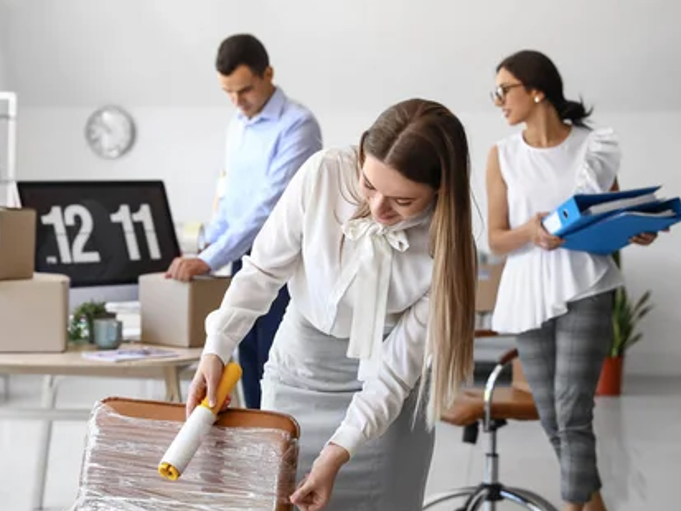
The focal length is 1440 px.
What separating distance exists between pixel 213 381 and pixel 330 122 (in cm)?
570

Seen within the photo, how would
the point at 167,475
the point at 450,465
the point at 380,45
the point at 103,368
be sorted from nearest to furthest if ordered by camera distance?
1. the point at 167,475
2. the point at 103,368
3. the point at 450,465
4. the point at 380,45

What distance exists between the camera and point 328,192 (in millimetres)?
2530

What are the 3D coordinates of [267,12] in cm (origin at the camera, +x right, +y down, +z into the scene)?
(-38, -127, 749)

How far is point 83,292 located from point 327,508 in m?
1.79

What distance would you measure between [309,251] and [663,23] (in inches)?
210

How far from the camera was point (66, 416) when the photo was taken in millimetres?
3919

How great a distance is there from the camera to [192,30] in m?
7.61

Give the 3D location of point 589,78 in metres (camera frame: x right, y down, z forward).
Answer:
(1.33, -0.95, 7.75)

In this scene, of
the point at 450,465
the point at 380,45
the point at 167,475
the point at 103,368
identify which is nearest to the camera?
the point at 167,475

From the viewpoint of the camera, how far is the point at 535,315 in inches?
151

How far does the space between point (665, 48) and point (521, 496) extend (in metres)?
3.73

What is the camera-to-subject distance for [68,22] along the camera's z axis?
7.62 m

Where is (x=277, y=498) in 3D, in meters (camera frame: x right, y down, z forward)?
(-0.10, 0.39, 2.31)

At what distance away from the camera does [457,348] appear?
2428 millimetres

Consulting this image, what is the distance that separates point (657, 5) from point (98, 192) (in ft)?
13.2

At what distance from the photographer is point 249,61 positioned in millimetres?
4431

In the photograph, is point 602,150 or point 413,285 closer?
point 413,285

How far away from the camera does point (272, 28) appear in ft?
24.8

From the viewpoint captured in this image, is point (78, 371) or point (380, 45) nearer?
point (78, 371)

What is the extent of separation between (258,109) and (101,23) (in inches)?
130

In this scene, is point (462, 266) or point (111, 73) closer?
point (462, 266)

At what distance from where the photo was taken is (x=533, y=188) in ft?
12.9
